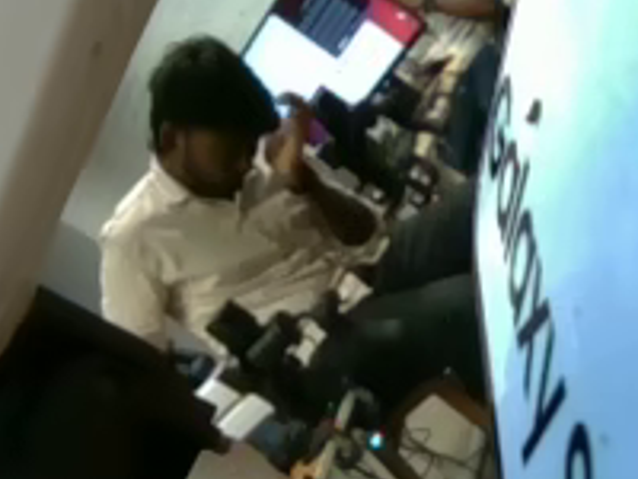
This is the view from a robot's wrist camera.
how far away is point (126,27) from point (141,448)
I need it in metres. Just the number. 0.151
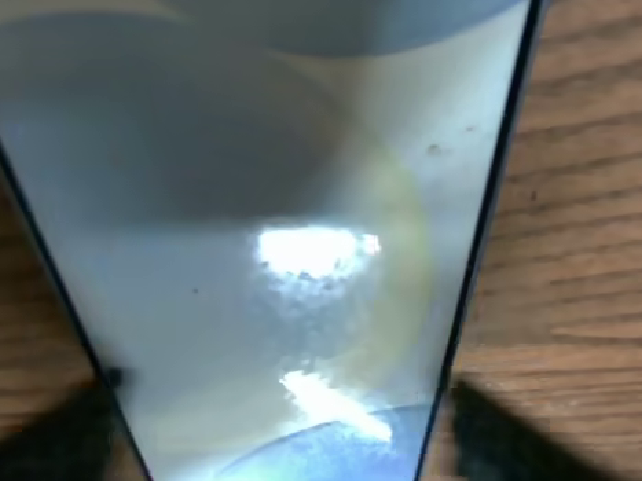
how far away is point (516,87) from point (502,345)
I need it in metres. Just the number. 0.068
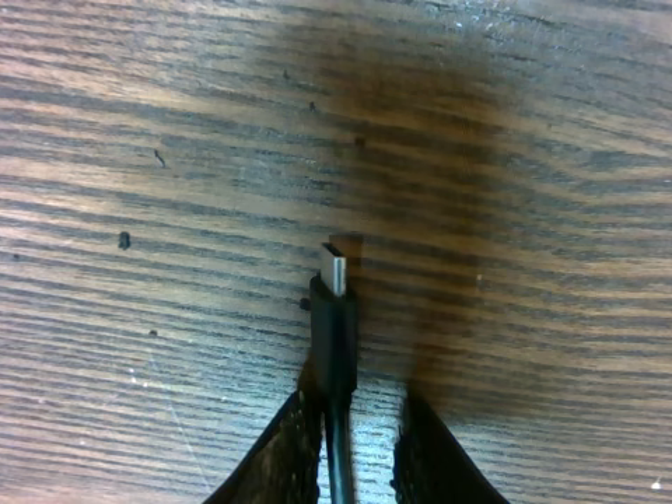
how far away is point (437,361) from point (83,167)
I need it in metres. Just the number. 0.083
